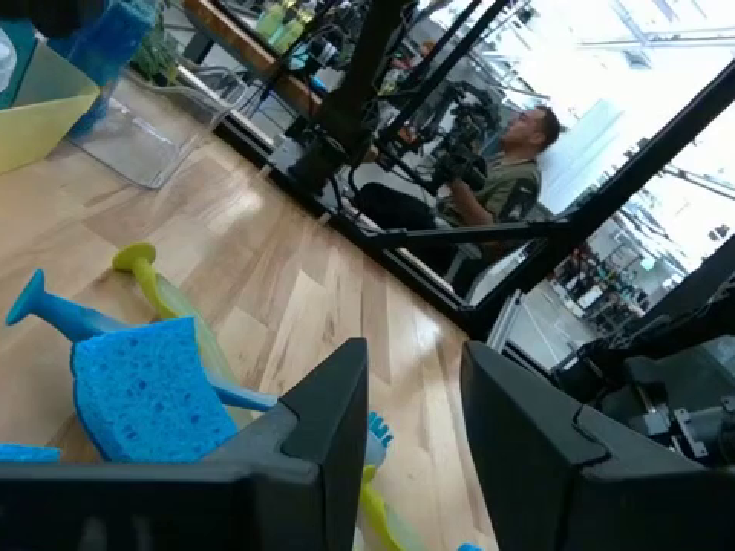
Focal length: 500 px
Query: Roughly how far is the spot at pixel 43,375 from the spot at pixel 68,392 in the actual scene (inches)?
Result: 0.5 in
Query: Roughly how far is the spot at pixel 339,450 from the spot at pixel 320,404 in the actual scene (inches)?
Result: 0.3 in
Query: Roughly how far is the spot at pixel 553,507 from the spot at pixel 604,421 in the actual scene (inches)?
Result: 0.6 in
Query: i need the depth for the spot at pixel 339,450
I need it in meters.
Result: 0.068 m
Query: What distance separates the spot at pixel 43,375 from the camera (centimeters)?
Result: 23.7 cm
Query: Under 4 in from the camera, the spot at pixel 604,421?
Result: yes
